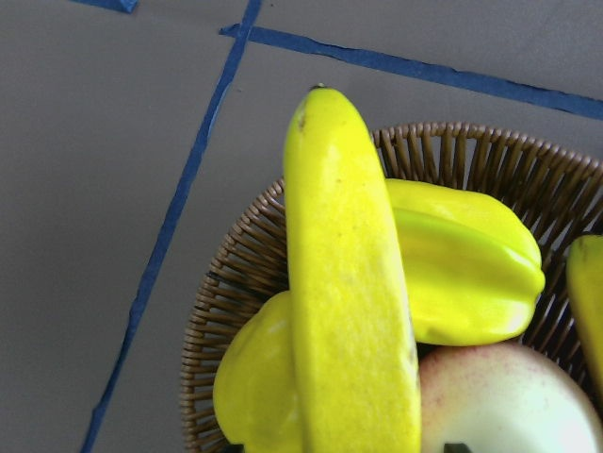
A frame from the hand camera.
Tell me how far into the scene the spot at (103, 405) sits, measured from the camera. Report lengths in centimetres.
27.5
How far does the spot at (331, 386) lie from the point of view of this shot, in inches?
4.9
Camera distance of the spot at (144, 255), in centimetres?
28.1
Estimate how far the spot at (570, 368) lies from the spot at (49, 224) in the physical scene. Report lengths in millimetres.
325
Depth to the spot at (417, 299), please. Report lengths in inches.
6.6
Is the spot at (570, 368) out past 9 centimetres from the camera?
yes
